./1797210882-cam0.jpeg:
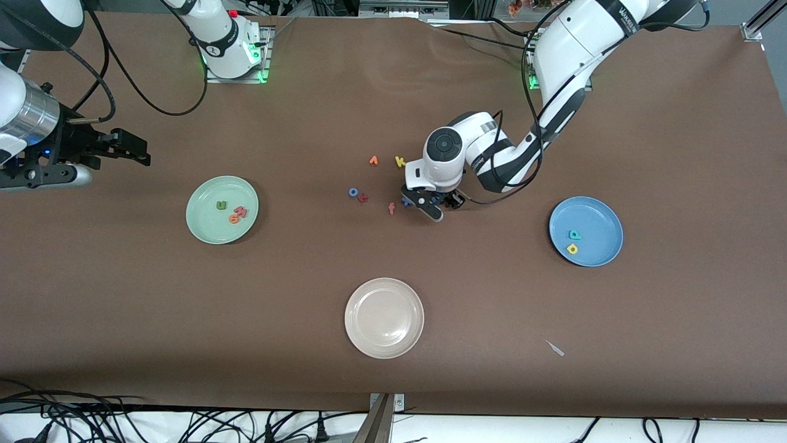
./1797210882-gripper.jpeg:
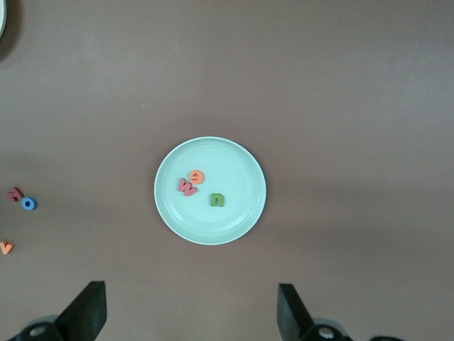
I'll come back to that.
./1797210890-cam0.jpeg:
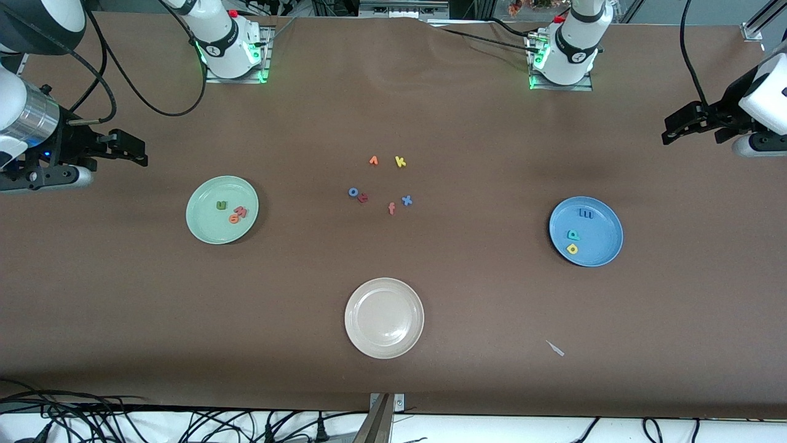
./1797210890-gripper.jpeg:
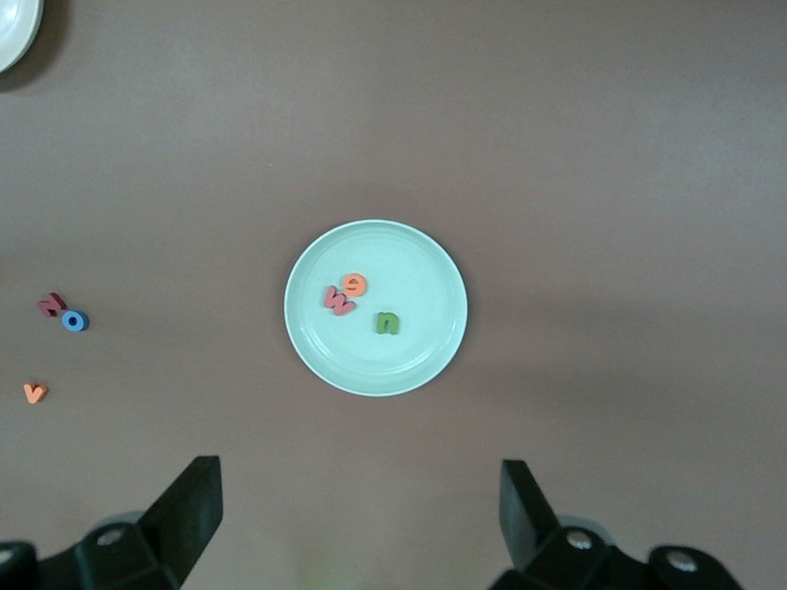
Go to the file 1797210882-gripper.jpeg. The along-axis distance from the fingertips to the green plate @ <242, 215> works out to thirty-eight centimetres.
